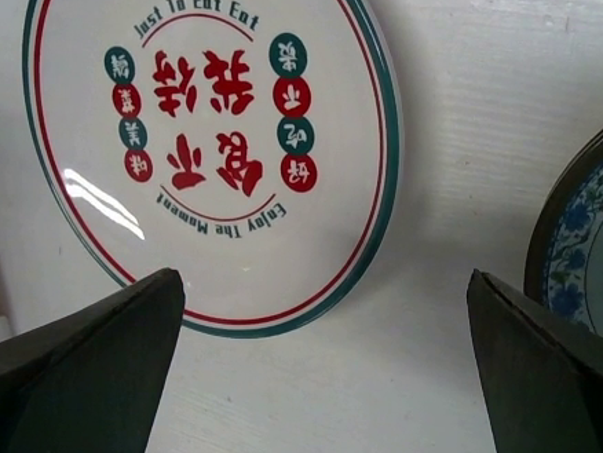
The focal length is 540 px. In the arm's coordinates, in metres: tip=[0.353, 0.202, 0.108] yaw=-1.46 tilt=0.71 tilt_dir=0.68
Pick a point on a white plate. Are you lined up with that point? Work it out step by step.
White plate: at (214, 95)
Spot straight below the gripper: (426, 203)
Offset right in the picture ≈ -0.097 m
Offset up in the picture ≈ 0.043 m
Picture right, in the arm's axes = (cos(yaw), sin(yaw)) = (cos(-1.46), sin(-1.46)) = (0.111, -0.994)
Picture up, in the arm's axes = (-sin(yaw), cos(yaw)) = (0.994, 0.111)
Move = offset right × picture right + offset up × picture up = -0.097 × (0.111, -0.994) + 0.043 × (0.994, 0.111) = (0.032, 0.101) m
Goal = tip + move = (0.353, 0.202) + (0.032, 0.101) = (0.385, 0.303) m
Distance to move = √(0.032² + 0.101²) = 0.106 m
Lined up (within 0.02 m)? 0.106 ≥ 0.02, so no
